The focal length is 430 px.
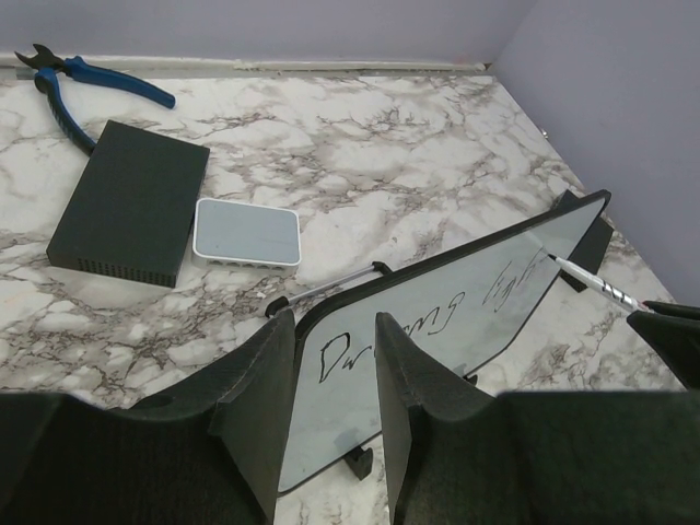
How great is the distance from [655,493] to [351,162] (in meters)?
0.56

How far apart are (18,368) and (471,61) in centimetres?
88.6

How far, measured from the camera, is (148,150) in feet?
1.37

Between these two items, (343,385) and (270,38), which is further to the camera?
(270,38)

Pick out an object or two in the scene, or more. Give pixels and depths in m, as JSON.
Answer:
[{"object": "white marker", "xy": [591, 281], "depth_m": 0.323}, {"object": "black box", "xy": [129, 202], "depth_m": 0.383}, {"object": "whiteboard", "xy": [438, 339], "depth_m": 0.305}]

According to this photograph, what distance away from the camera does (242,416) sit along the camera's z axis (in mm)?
80

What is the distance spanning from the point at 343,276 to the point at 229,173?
172 mm

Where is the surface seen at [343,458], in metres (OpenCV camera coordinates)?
(-0.008, 0.159, 0.356)

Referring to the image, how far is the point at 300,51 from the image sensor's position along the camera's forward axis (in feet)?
2.09

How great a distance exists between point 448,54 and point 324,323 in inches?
30.63

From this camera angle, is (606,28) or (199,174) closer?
(199,174)

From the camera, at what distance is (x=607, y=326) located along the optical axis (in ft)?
1.95

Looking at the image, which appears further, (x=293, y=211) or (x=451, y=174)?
(x=451, y=174)

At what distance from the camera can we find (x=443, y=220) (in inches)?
22.64

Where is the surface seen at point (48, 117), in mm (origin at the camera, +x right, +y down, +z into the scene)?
(-306, -151, 425)

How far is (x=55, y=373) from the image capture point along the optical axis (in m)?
0.32

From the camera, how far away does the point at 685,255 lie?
700 millimetres

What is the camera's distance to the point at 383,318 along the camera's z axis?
138mm
